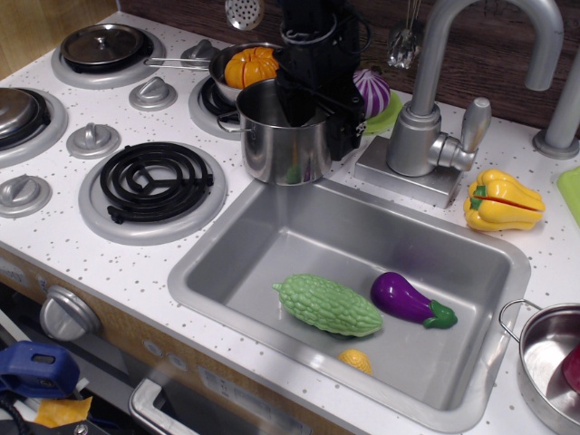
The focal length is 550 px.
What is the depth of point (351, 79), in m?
0.420
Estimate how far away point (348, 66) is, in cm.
42.2
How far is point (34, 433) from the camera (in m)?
0.262
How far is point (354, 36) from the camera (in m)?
0.406
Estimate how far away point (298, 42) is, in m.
0.383
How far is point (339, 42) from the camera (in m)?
0.398
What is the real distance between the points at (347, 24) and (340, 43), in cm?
1.4
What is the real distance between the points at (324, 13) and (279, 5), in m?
0.034
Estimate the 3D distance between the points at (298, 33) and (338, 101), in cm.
5.7
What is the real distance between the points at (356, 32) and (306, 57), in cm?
4.3
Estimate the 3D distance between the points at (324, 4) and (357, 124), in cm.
9.2
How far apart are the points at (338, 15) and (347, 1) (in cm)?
2.0
